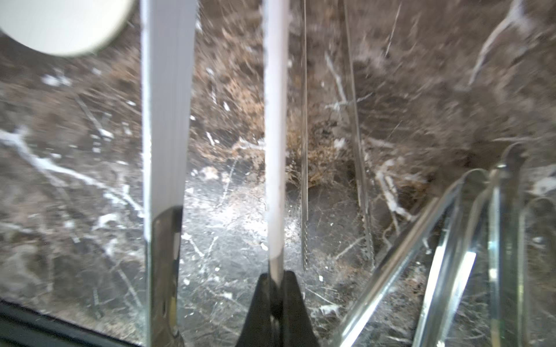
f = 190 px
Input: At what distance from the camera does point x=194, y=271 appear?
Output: roughly 7.1 in
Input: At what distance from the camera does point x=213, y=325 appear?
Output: roughly 7.5 in
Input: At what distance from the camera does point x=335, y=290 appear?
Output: roughly 6.9 in
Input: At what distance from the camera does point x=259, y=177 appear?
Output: roughly 6.4 in
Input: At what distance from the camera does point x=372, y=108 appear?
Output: roughly 5.8 in
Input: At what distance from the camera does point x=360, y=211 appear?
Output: roughly 6.4 in
